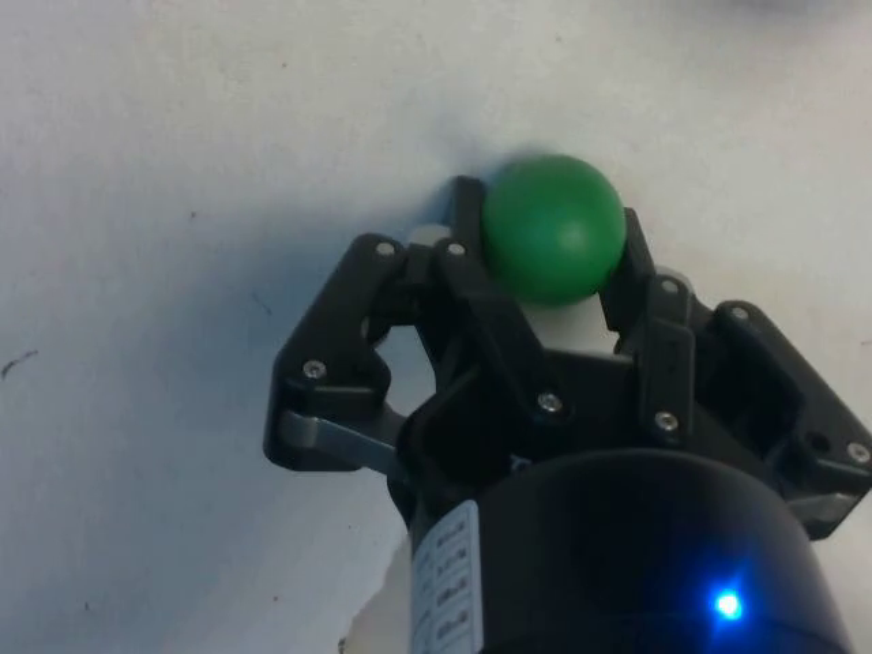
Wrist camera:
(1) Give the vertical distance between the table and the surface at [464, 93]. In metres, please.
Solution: 0.000
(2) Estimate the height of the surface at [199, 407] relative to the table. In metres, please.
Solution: 0.000
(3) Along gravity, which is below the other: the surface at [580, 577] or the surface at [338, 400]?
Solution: surface at [338, 400]
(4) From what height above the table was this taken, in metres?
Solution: 0.222
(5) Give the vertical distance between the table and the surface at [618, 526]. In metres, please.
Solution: 0.151
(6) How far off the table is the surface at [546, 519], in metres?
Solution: 0.147
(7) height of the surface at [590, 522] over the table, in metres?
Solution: 0.150
